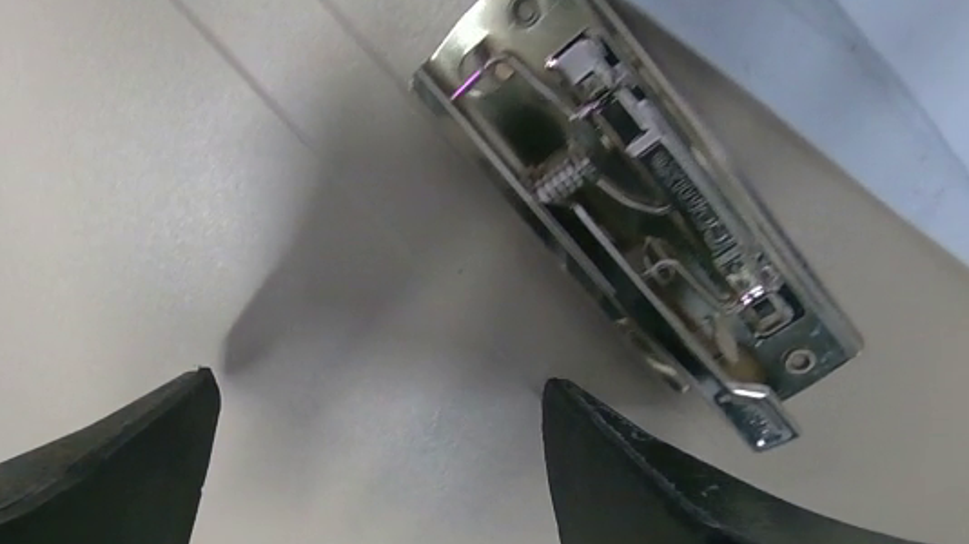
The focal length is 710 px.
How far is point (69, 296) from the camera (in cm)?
15.8
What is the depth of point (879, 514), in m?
0.15
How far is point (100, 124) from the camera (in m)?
0.14
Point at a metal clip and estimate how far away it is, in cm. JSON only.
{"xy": [570, 113], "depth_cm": 12.8}
